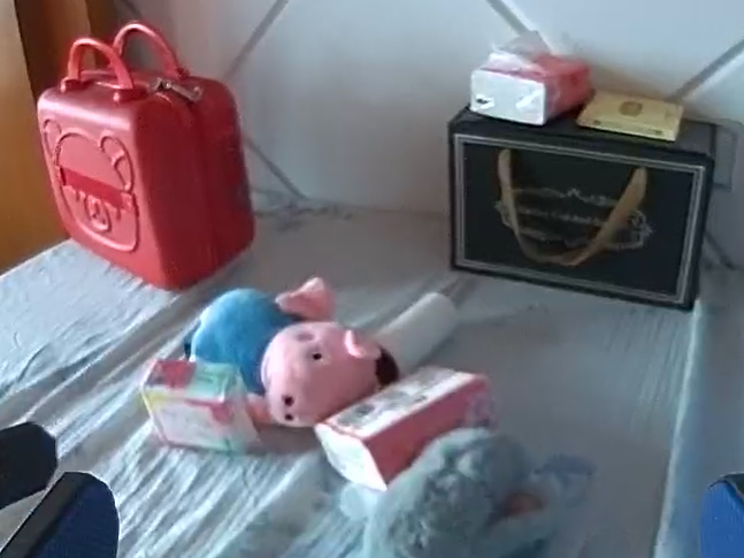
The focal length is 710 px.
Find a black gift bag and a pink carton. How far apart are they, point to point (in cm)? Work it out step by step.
Black gift bag: at (580, 212), depth ≈ 73.0 cm
Pink carton: at (407, 421), depth ≈ 51.7 cm
Difference in the image plane ≈ 24.7 cm
Depth difference = 73.0 − 51.7 = 21.3 cm
Total distance = √(difference in the image plane² + depth difference²) = √(24.7² + 21.3²) = 32.6 cm
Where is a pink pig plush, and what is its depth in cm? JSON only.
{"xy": [298, 350], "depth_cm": 58.4}
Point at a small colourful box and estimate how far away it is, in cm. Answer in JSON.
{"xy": [200, 415], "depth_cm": 57.4}
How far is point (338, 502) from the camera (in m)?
0.534
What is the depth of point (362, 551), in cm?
45.6
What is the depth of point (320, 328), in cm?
60.9
